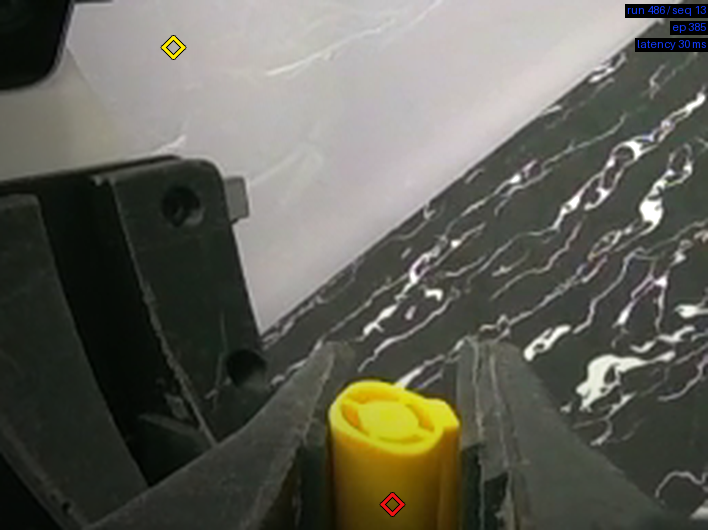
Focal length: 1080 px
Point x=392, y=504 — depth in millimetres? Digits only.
110
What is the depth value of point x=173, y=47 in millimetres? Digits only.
718
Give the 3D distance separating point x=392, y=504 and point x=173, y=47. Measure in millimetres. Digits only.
642
